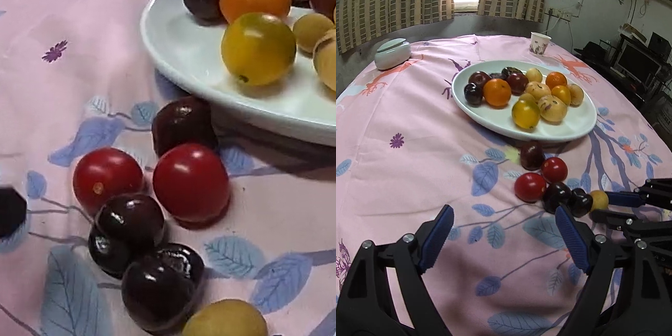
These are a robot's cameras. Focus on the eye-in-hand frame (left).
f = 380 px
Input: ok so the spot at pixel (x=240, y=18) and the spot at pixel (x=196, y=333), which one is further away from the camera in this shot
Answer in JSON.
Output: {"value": "spot at pixel (x=240, y=18)"}
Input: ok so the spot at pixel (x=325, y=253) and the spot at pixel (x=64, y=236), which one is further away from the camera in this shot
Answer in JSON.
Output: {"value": "spot at pixel (x=64, y=236)"}
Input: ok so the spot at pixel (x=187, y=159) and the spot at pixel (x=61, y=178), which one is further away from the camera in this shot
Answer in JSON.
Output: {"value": "spot at pixel (x=61, y=178)"}
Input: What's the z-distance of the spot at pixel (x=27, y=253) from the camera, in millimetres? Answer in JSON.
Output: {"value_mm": 172}
